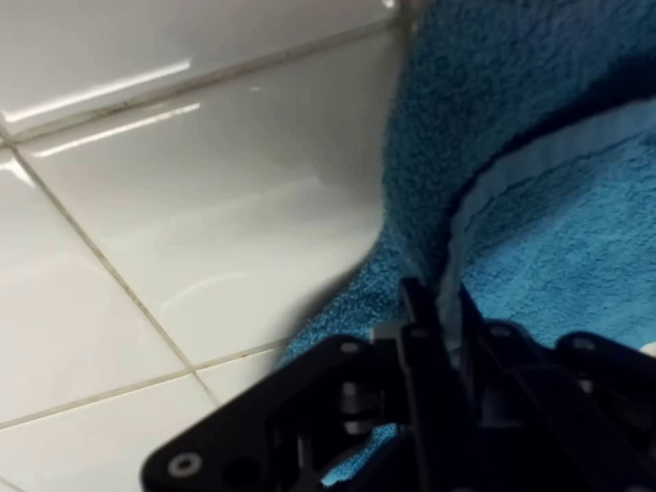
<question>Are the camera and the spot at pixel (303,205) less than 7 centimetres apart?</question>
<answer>no</answer>
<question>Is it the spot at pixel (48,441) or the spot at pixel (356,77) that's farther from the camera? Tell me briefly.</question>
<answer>the spot at pixel (48,441)</answer>
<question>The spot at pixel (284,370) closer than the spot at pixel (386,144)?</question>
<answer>yes</answer>
